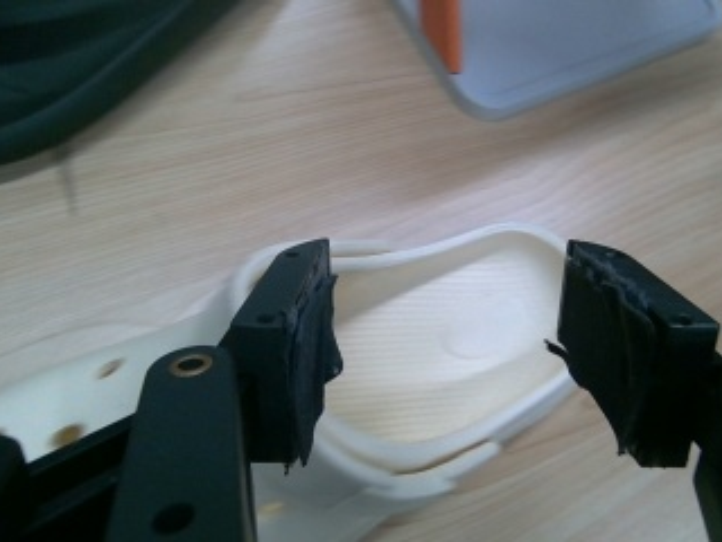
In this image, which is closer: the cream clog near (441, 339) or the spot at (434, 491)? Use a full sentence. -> The cream clog near (441, 339) and the spot at (434, 491) differ in depth, and the closer of them is the spot at (434, 491).
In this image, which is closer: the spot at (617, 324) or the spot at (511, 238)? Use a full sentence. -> The spot at (617, 324) and the spot at (511, 238) differ in depth, and the closer of them is the spot at (617, 324).
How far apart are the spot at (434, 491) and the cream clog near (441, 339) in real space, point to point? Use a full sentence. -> The segment joining the spot at (434, 491) and the cream clog near (441, 339) has a length of 10.5cm.
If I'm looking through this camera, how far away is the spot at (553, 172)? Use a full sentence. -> The distance from the camera to the spot at (553, 172) is 28.5cm.
